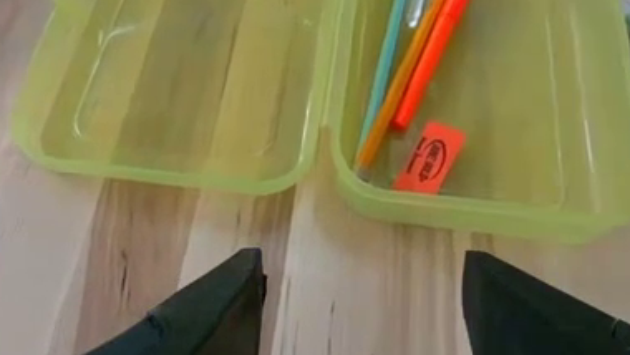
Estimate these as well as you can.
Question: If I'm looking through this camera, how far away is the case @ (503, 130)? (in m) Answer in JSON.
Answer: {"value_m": 0.288}

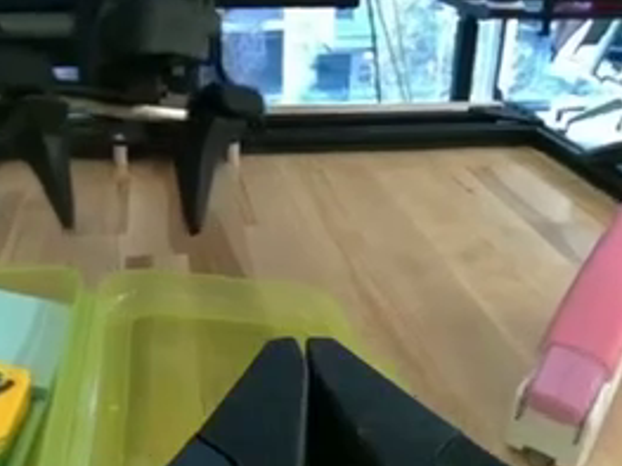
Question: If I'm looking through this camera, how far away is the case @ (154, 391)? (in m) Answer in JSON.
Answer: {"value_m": 0.394}

